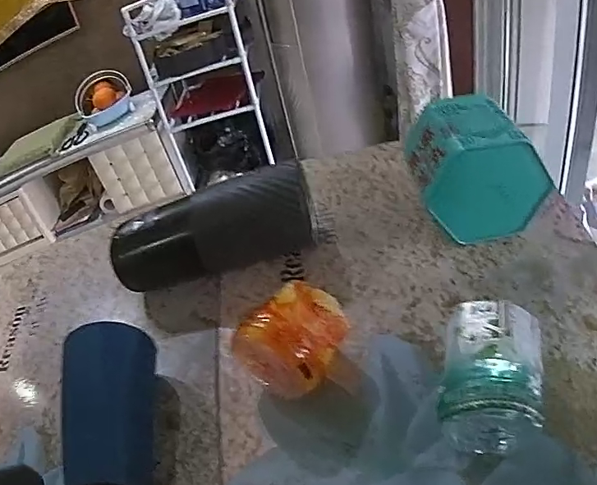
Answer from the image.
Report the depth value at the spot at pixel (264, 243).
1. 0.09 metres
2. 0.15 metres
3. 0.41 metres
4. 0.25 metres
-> 3
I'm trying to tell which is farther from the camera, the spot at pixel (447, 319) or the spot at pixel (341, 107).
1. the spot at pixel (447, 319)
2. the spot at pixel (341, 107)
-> 2
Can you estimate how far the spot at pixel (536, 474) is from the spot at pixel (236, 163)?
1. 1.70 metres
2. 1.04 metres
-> 1
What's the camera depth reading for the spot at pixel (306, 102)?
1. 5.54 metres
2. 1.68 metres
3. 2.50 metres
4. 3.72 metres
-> 2
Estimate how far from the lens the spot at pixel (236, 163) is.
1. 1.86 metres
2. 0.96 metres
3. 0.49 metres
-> 1
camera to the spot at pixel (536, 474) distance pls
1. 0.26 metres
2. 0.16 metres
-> 1
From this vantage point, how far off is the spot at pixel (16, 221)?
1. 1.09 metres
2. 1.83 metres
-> 2
